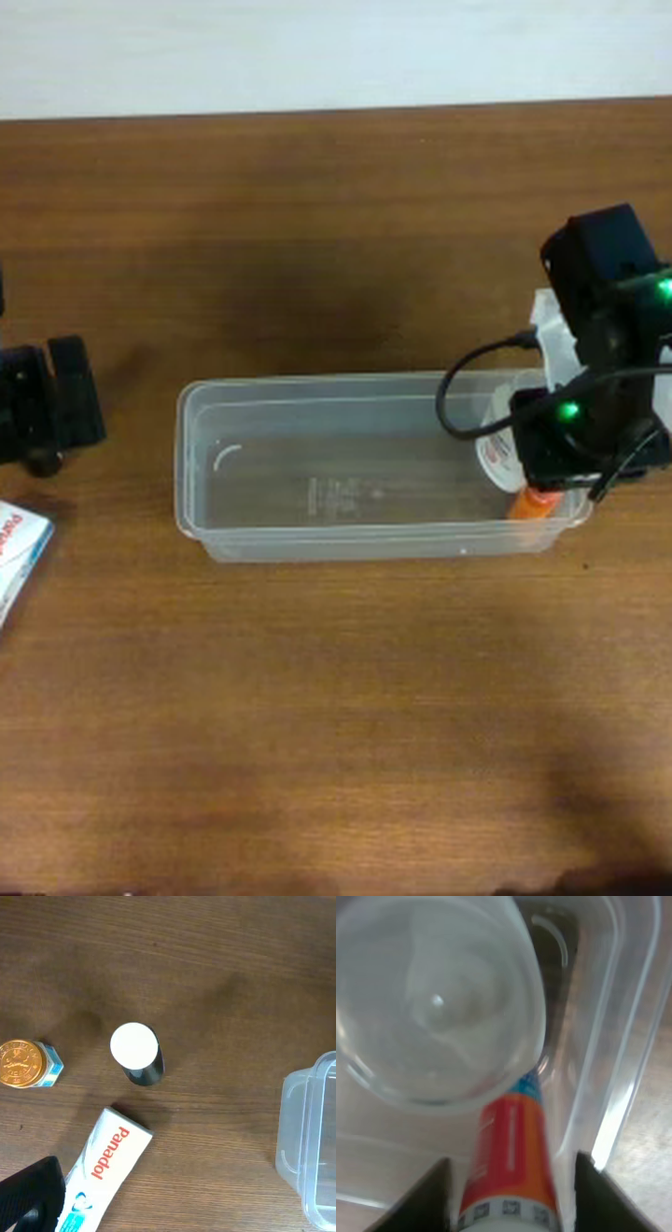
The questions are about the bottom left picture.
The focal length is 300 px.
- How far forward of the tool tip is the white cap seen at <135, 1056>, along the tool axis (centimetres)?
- 11.0 cm
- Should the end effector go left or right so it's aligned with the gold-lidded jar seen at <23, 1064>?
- Left
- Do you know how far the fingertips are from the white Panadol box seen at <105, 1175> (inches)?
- 7.9 in
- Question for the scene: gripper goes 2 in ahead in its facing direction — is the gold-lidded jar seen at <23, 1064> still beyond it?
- Yep
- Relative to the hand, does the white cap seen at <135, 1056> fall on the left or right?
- Left
